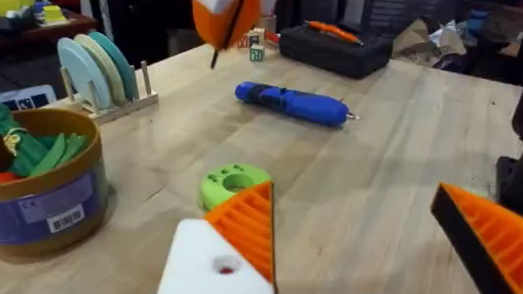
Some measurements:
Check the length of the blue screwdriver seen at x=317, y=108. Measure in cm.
22.4 cm

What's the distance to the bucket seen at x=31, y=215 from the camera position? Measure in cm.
30.7 cm

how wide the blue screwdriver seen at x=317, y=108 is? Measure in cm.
4.2 cm

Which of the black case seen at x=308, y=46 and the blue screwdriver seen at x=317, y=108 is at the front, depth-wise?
the blue screwdriver

